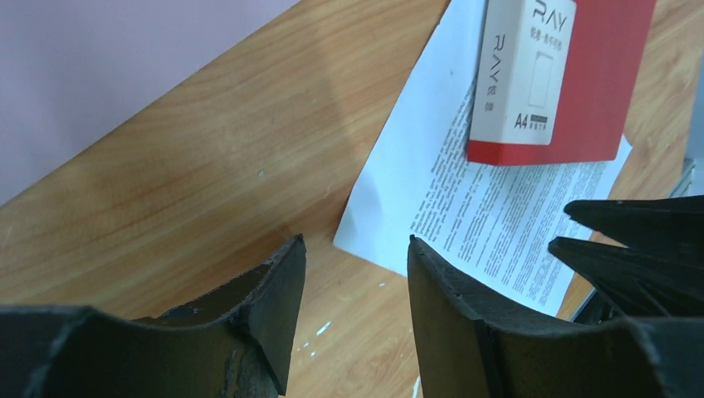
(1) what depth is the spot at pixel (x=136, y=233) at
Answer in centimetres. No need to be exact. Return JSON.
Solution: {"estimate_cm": 11}
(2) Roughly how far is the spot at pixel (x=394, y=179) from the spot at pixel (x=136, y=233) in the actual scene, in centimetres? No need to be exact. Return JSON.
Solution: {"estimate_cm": 11}
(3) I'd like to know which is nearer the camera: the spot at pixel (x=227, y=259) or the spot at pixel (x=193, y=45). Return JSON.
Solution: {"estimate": "spot at pixel (x=193, y=45)"}
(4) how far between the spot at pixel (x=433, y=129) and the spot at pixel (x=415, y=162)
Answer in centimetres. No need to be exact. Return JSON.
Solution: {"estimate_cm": 2}
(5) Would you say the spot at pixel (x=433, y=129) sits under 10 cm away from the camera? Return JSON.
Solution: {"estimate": false}
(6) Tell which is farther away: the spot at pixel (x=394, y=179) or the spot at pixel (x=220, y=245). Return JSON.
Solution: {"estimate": "spot at pixel (x=394, y=179)"}
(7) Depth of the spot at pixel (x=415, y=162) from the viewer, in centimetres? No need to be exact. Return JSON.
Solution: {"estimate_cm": 18}
